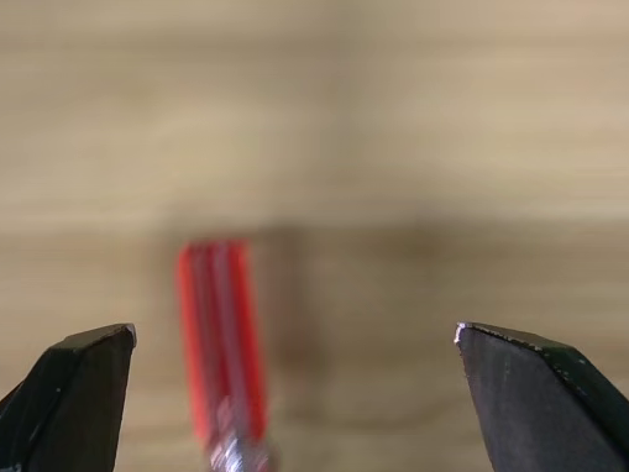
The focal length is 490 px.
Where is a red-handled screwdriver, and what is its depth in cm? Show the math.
Pixel: (224, 357)
Opposite edges: (191, 393), (263, 386)
Apparent size = sqrt((263 - 191)**2 + (393 - 386)**2) = 72 px
True size ~ 2.2 cm
Depth = focal length * true size / apparent size = 490 * 2.2 / 72 = 15.0 cm
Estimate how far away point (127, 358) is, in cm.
10.0
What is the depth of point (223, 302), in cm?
14.7
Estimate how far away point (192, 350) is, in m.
0.147
